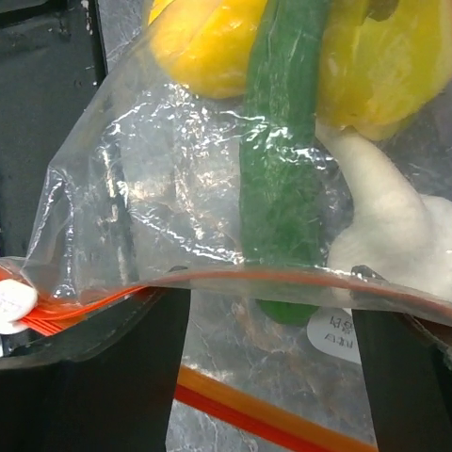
Could you tell me how far to the left or right the orange zip strip located at (201, 393) is from the fingers in centimetres?
=> 2.2 cm left
What is the Euclidean distance from the gripper fingertips to the green cucumber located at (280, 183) in centimetres?
=> 3.7 cm
